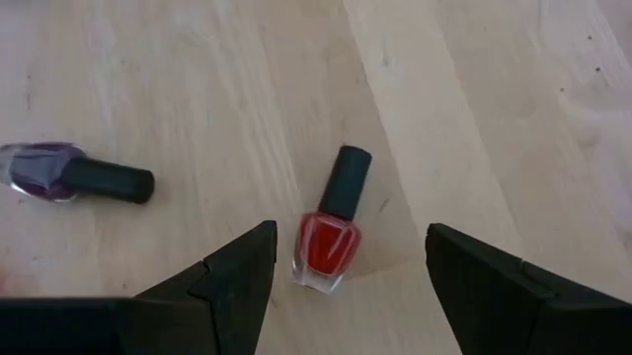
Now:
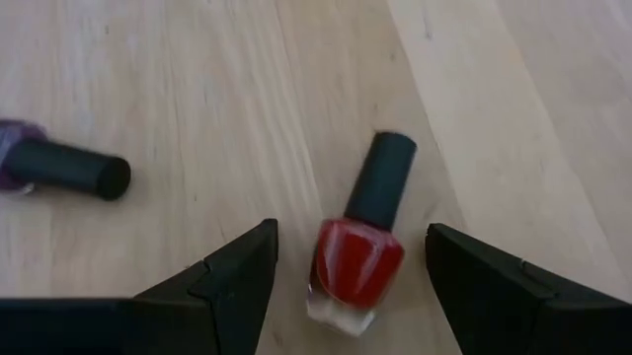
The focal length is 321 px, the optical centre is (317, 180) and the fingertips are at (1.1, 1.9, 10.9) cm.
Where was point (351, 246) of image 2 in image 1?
[323, 233]
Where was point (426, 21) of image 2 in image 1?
[385, 50]
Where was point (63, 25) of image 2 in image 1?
[87, 59]
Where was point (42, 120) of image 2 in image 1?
[80, 142]
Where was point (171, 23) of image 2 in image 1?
[176, 55]
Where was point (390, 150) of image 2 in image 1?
[352, 161]
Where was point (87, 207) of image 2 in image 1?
[122, 209]
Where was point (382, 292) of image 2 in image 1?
[346, 264]
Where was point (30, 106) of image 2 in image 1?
[69, 130]
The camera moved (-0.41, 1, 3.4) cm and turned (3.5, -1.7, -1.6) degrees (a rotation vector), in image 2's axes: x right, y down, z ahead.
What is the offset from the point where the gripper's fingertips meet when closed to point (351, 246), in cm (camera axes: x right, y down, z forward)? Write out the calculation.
Match in image 1: (323, 233)
Lens distortion: small
With the camera's turn undone = (323, 233) rotated by (-3.5, 1.7, 1.6) degrees = (331, 254)
Disparity in x = 331 − 351 = -20 px
Pixels from centre = 331 − 317 = 14 px
Depth = (focal length × move right − pixels from centre × move ahead) ÷ disparity = (321 × (-0.41) − 14 × 3.4) ÷ (-20) = (-131.61 − 47.6) ÷ (-20) = -179.21 ÷ (-20) = 9.0 cm
Right of the camera = (x − centre x) × depth ÷ focal length = (351 − 317) × 9.0 ÷ 321 = 1.0 cm
Down from the camera = (y − centre y) × depth ÷ focal length = (246 − 180) × 9.0 ÷ 321 = 1.9 cm
From the fingertips = (right, down, depth) − fingertips = (1.0, 1.9, 9.0) − (1.1, 1.9, 10.9) = (-0.1, 0.0, -1.9) cm
If I closed now, would that point be between the fingertips? yes
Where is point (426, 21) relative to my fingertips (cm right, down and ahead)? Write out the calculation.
Match in image 1: (385, 50)
Lens distortion: small
With the camera's turn undone = (385, 50) rotated by (-3.5, 1.7, 1.6) degrees = (397, 74)
Disparity in y = 74 − 21 = 53 px
Pixels from centre = 74 − 180 = -106 px
Depth = (focal length × move down − pixels from centre × move ahead) ÷ disparity = (321 × 1 − (-106) × 3.4) ÷ 53 = (321 − (-360.4)) ÷ 53 = 681.4 ÷ 53 = 12.9 cm
Right of the camera = (x − centre x) × depth ÷ focal length = (426 − 317) × 12.9 ÷ 321 = 4.4 cm
Down from the camera = (y − centre y) × depth ÷ focal length = (21 − 180) × 12.9 ÷ 321 = -6.4 cm
From the fingertips = (right, down, depth) − fingertips = (4.4, -6.4, 12.9) − (1.1, 1.9, 10.9) = (3.3, -8.3, 2.0) cm
If I closed now, would that point be between the fingertips? no
